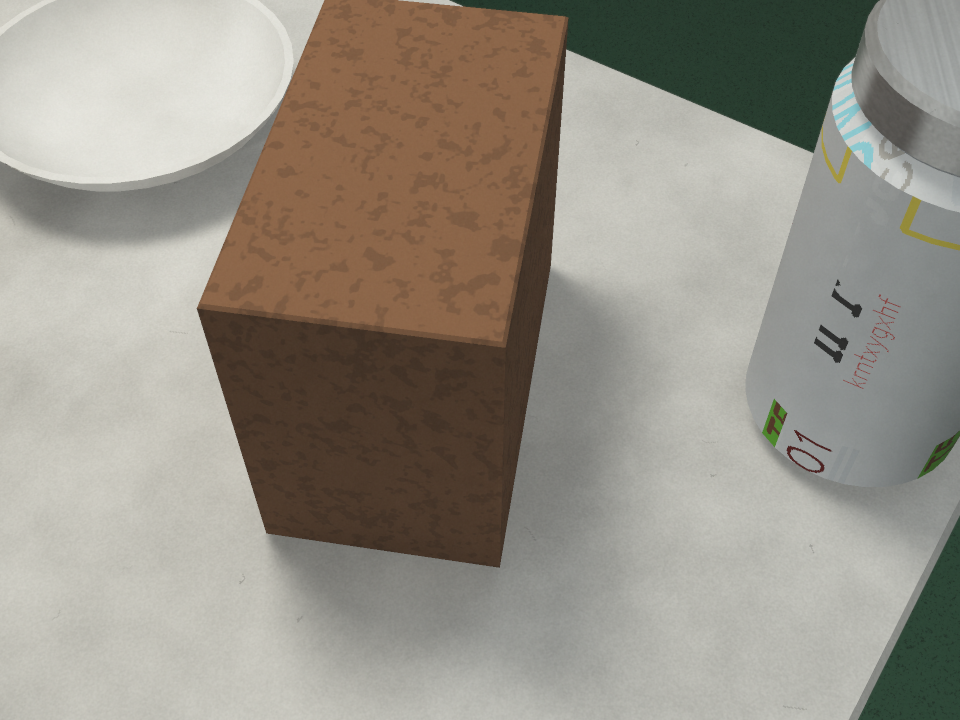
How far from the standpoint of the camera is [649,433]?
330mm

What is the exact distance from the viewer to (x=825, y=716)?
0.279 m

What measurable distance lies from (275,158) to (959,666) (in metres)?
1.114

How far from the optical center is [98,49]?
0.428 meters

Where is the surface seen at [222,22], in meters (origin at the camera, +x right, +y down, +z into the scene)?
(-0.097, -0.128, 0.427)

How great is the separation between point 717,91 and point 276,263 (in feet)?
5.202

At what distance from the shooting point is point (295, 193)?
253mm

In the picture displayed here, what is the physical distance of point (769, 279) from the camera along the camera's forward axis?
1.203 ft

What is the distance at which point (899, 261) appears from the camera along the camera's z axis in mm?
247

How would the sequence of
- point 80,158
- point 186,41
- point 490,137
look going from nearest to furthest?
1. point 490,137
2. point 80,158
3. point 186,41

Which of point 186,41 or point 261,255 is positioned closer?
point 261,255

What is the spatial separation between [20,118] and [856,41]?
5.398ft

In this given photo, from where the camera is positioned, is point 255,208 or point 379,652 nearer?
point 255,208

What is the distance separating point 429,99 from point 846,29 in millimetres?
1721

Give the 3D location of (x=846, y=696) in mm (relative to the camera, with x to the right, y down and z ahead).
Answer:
(91, 84, 282)

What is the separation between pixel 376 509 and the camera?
0.289 m

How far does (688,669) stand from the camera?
0.286 metres
